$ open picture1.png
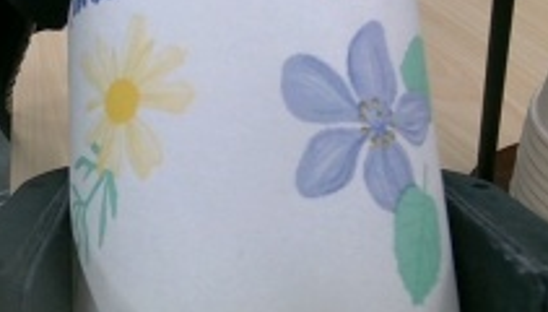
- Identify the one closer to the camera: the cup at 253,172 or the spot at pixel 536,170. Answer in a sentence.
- The cup at 253,172 is closer to the camera.
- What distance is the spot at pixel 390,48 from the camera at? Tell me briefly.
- Maybe 6.4 centimeters.
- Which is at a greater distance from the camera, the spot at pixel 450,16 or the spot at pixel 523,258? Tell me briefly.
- The spot at pixel 450,16, I'd say.
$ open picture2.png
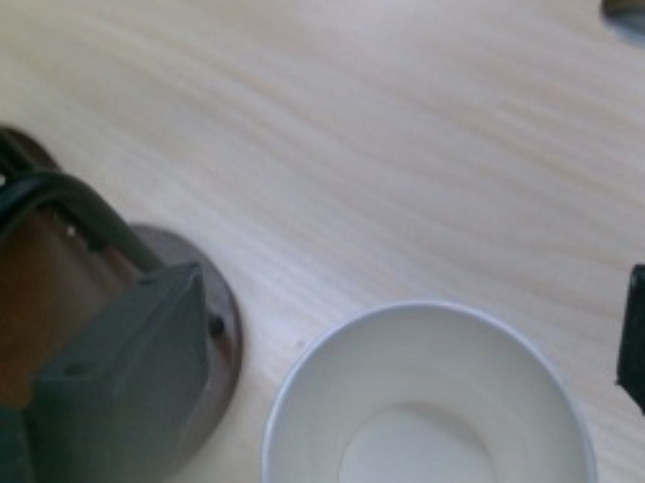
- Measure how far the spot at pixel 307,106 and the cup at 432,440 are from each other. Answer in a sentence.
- That's roughly 16.0 centimeters.
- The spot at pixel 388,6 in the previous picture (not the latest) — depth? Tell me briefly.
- Roughly 6.5 centimeters from the viewpoint.
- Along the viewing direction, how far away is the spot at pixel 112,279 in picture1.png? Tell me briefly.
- Somewhere near 6.1 centimeters.
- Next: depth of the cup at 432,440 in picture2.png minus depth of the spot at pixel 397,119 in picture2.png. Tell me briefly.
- Just about -6.6 centimeters.
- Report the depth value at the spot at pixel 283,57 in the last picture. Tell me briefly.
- Depth: 28.3 centimeters.
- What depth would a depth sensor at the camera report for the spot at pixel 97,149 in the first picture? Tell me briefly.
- 6.3 centimeters, roughly.
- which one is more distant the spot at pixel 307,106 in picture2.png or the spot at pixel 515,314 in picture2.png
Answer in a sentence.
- The spot at pixel 307,106 in picture2.png is further away.
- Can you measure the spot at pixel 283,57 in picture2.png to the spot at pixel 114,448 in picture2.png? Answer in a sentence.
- I get 24.6 centimeters.
